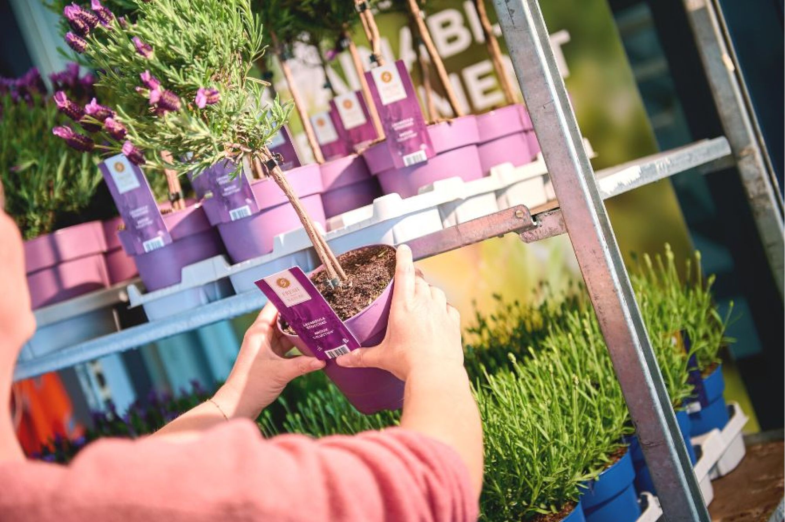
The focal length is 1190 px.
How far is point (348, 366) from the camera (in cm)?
105.8
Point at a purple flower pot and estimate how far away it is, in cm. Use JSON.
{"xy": [365, 380], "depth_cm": 107.4}
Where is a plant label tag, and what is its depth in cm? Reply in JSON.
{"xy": [400, 114], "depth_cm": 118.6}
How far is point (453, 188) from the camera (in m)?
1.191
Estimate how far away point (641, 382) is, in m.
1.087
